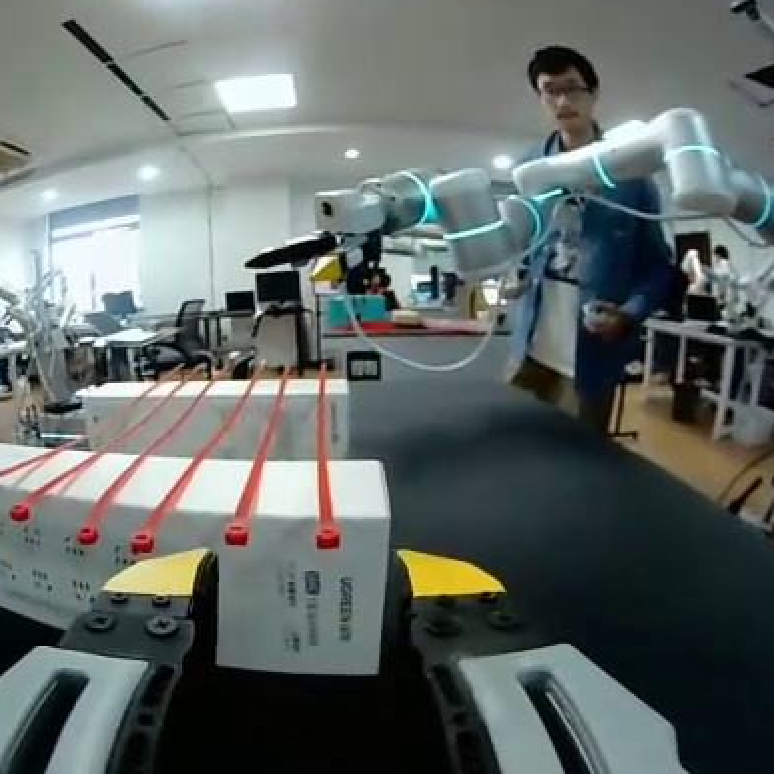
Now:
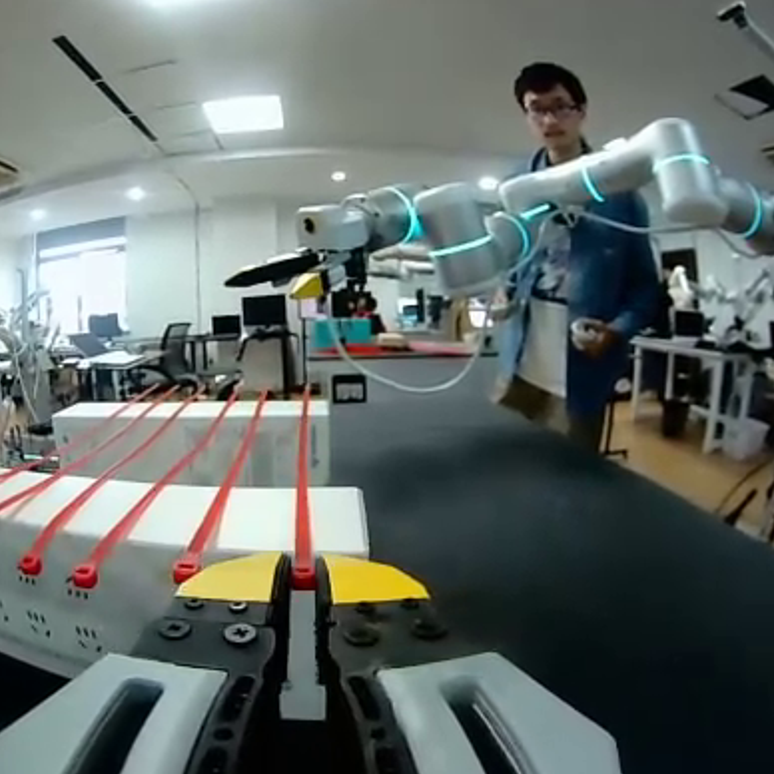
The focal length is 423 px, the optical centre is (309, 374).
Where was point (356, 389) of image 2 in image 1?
[370, 366]
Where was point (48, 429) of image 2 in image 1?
[65, 408]
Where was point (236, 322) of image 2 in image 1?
[250, 298]
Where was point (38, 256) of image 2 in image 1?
[51, 236]
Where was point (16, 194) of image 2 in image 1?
[28, 176]
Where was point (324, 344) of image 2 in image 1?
[338, 320]
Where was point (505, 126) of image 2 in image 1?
[518, 104]
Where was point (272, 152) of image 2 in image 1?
[285, 130]
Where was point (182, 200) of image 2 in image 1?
[195, 178]
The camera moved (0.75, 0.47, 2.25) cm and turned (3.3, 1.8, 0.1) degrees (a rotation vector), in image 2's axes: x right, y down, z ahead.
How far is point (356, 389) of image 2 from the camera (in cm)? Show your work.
Same point in image 1: (370, 366)
Lens distortion: small
Without the rotation = (370, 366) rotated by (-3.3, -1.8, -0.1) degrees = (357, 390)
Parallax in x = 357 − 356 = 1 px, too small to triangulate
Estimated depth ≈ 191.0 cm
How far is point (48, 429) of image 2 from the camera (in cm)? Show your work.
Same point in image 1: (65, 408)
Lens distortion: too large to triangulate
Estimated depth ≈ 233.6 cm
